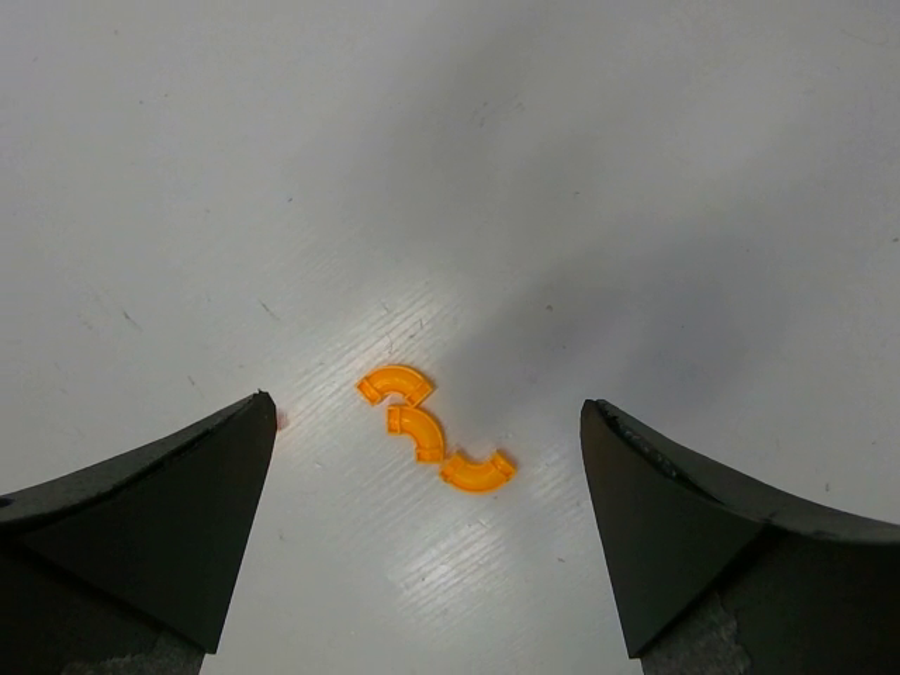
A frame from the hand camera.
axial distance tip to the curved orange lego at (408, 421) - 0.081 m.
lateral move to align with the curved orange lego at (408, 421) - Left by 0.017 m.
